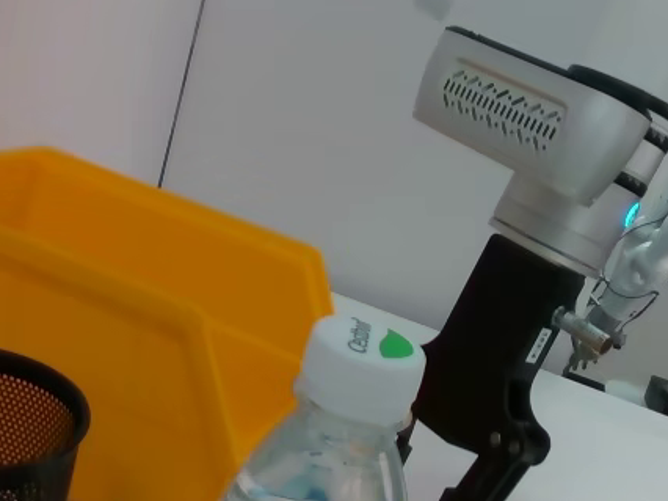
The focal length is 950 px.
<question>Compute the depth of the plain pale wall at pixel (108, 0) in camera coordinates.</question>
<answer>70.4 centimetres</answer>
<question>depth from camera for the surface at (402, 300)</question>
<answer>86.8 centimetres</answer>
<question>The surface at (201, 145) is less than 60 centimetres from camera, true? Return a boolean.</question>
<answer>False</answer>
